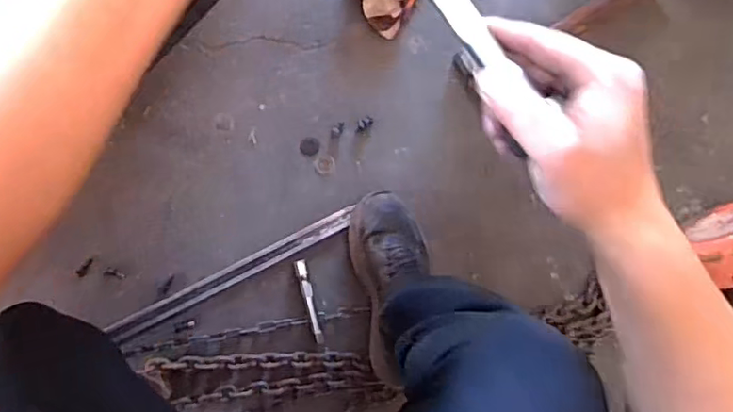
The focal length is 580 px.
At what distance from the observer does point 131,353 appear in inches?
31.97

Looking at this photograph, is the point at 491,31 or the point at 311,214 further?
the point at 311,214

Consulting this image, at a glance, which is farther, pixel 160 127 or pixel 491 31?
pixel 160 127

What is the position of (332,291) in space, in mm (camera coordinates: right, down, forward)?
(-55, 129, 868)

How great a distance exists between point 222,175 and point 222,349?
10.20 inches

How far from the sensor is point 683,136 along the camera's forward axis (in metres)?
0.959

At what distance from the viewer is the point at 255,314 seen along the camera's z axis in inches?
33.30

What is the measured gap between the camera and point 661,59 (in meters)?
0.929

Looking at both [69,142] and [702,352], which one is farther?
[702,352]

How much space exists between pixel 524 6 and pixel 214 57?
18.84 inches

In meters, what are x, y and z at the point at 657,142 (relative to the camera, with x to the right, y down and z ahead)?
(0.443, -0.097, 0.962)

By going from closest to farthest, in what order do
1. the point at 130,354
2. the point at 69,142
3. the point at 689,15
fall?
the point at 69,142
the point at 130,354
the point at 689,15

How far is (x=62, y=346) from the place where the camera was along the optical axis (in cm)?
63.2

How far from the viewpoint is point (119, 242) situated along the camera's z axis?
826mm

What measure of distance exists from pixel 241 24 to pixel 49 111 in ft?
2.123

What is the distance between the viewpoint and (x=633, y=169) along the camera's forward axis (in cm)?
33.1

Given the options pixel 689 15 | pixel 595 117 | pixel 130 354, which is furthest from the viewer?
pixel 689 15

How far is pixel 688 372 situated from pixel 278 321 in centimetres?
58.3

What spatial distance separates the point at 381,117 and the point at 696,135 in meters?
0.491

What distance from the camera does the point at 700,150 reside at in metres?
0.966

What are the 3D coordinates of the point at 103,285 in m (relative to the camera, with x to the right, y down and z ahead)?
(-0.393, 0.118, 0.817)

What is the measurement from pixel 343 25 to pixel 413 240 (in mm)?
339

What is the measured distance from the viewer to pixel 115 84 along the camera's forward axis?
29.0cm
